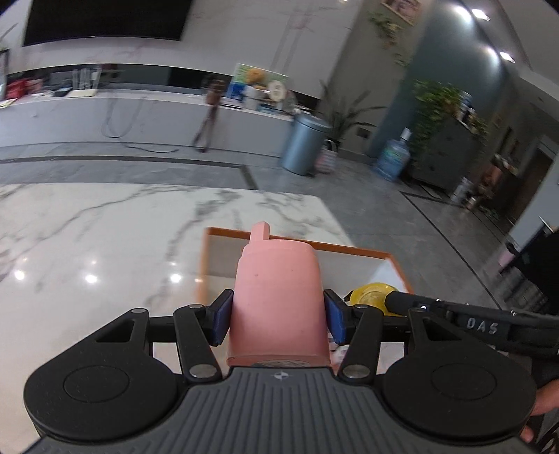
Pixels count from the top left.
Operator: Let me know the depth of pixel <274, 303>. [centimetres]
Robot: 12.0 centimetres
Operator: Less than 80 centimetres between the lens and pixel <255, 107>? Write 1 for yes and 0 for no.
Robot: 0
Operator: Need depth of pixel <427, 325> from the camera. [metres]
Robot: 0.080 metres
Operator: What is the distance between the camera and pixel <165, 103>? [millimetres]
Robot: 1360 millimetres
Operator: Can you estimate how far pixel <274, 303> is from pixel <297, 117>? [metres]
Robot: 1.748 metres
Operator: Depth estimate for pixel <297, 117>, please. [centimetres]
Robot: 165.5 centimetres
